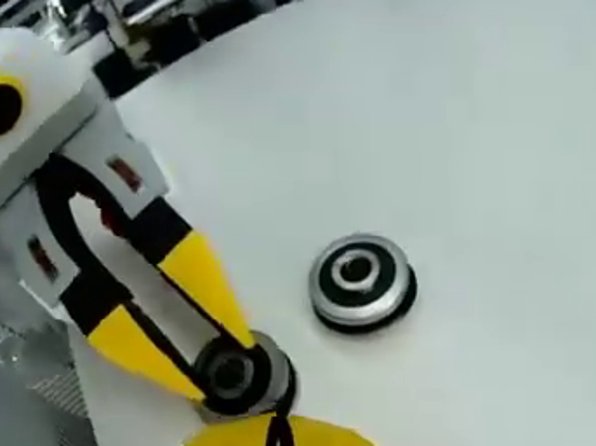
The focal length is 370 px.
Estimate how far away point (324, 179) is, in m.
0.217
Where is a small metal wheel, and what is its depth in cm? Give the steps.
Location: (364, 287)
Edges: (313, 307), (406, 260)
Span in the image = √((406 − 313)² + (307 − 260)²) = 104 px
True span ≈ 4.1 cm
Distance from the camera = focal length × true span ÷ span in the image = 370 × 4.1 ÷ 104 = 14.6 cm
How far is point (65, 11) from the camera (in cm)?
243.1
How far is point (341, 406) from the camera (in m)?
0.128
